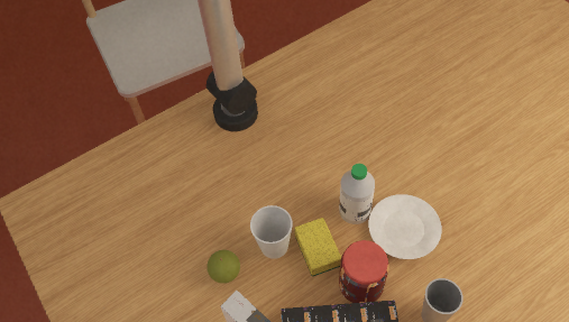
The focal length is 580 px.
Input: For the log: distance between the jar seen at (363, 272) and the surface at (213, 139)? [cm] No need to be exact. Number only.
Output: 51
Input: Which is the more faraway one, the surface at (182, 88) or the jar seen at (363, 272)?
Output: surface at (182, 88)
Input: Estimate how far from the lens the surface at (364, 305) is. [cm] No need to be exact. Number only.
Output: 111
Input: What's farther from the viewpoint: the surface at (213, 139) or the surface at (373, 290)?
Output: surface at (213, 139)
Input: whats closer to the camera the surface at (43, 64) or the surface at (182, 265)
Output: surface at (182, 265)
Input: The sponge seen at (318, 247) or the surface at (322, 34): which one is nearer the camera?
Output: sponge seen at (318, 247)
Input: Estimate how far the surface at (373, 290) lies from the surface at (182, 265) in the physical scene. [cm] No need to be exact. Number only.
Output: 40
